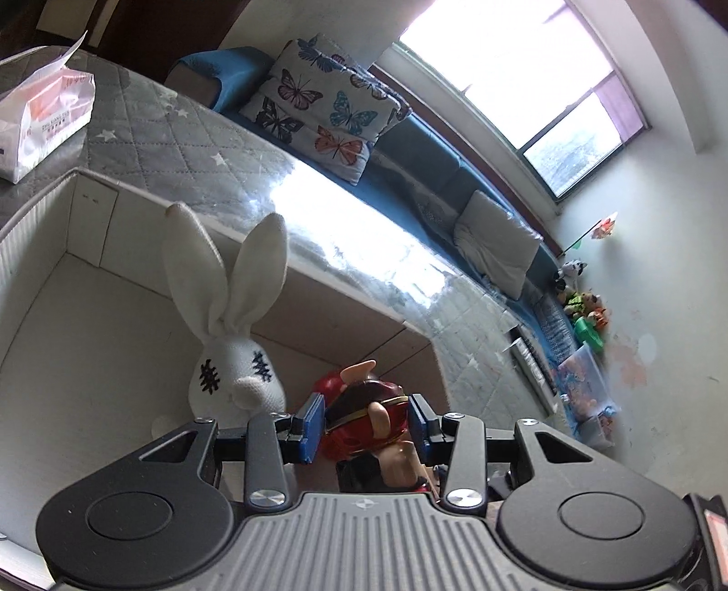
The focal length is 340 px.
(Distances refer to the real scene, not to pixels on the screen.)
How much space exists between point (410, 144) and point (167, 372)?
174.2cm

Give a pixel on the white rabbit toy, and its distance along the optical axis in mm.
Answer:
(237,363), 152 mm

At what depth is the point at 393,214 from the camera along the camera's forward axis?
144.1 cm

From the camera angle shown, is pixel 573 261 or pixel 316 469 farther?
pixel 573 261

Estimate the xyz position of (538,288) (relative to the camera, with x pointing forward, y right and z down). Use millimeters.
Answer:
(2200, 1226, -215)

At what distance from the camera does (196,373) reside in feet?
0.505

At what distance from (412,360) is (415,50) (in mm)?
2544

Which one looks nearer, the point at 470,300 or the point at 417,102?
the point at 470,300

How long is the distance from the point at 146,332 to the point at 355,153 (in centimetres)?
136.9

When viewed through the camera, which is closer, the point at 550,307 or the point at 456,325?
the point at 456,325

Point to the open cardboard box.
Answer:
(91, 254)

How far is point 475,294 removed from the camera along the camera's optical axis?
59.4 cm

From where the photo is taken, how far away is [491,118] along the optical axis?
222.4 centimetres

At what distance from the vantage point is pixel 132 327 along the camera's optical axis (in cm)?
16.9

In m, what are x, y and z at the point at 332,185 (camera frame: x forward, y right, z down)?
(0.461, -0.049, -0.192)

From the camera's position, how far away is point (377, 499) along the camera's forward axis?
6.2 cm

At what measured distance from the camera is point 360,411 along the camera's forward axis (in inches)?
5.80

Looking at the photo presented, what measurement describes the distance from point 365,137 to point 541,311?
1.665 m

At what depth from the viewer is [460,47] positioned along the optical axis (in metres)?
1.825
